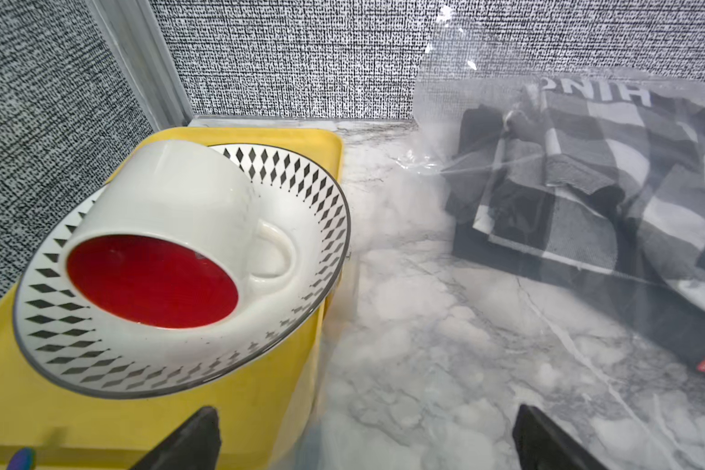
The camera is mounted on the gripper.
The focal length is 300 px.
left/right shift for the white cup at (181, 206) = Left: 9.2cm.
the shirt at (624, 197) left/right from fingers = Right: 17.0cm.
the patterned plate at (303, 197) from gripper fingertips = 18.8cm.
